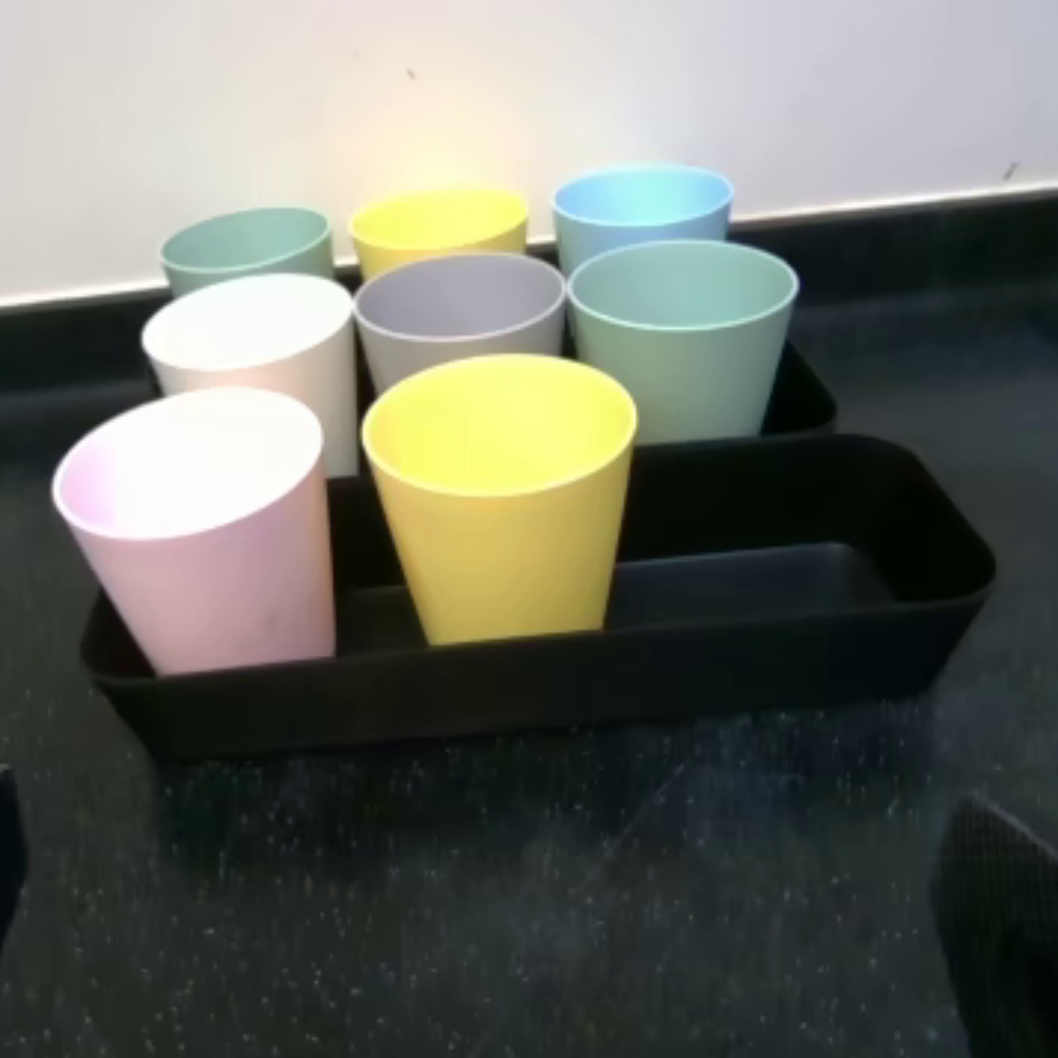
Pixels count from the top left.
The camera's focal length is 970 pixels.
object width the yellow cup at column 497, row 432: 64 mm
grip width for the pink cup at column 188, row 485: 64 mm
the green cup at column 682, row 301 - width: 68 mm
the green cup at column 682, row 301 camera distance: 369 mm
